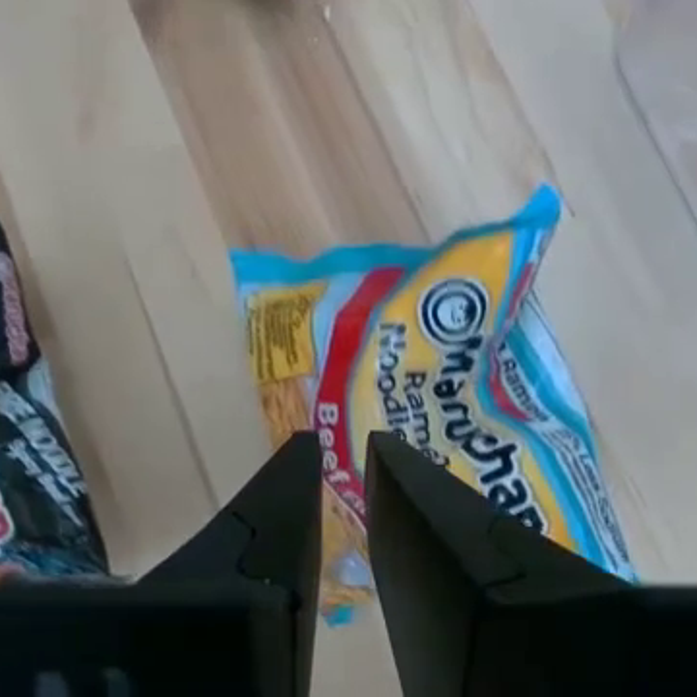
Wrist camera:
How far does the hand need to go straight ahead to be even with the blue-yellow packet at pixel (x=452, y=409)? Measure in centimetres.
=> 8.2
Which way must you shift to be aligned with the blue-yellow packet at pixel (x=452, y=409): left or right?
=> right
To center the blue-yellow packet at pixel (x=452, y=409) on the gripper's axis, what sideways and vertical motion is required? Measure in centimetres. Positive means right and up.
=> 4.4, -3.0
